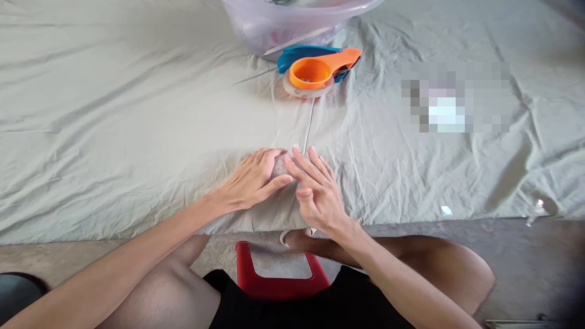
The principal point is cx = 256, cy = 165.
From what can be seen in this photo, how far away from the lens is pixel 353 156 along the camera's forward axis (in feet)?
0.990

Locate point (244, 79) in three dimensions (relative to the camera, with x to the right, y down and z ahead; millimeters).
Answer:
(-26, -257, 324)

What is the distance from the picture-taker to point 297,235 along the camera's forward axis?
65.1 cm

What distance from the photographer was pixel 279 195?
0.279 m

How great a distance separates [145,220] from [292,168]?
29.5cm

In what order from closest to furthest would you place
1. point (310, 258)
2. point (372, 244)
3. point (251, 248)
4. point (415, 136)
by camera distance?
point (372, 244) < point (415, 136) < point (310, 258) < point (251, 248)

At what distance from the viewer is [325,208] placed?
19.5 centimetres

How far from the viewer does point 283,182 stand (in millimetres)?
206

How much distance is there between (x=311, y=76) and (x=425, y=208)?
1.421 ft

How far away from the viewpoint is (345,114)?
315 mm

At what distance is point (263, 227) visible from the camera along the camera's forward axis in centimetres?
26.8

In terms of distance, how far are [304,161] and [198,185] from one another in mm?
205

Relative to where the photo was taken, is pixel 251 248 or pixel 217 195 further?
pixel 251 248

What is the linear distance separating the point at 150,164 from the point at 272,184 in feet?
0.802

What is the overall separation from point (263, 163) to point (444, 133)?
429 mm

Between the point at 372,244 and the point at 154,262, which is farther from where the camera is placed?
the point at 372,244

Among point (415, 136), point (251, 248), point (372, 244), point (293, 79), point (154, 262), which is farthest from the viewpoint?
point (251, 248)

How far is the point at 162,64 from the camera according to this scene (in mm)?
316

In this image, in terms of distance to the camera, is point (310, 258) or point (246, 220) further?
point (310, 258)

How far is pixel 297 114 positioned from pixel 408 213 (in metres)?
0.347

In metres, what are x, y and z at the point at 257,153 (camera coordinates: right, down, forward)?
(0.002, -0.028, 0.250)

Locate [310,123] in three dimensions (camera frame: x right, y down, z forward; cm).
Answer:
(11.7, -12.0, 31.0)

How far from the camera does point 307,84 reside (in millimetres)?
278
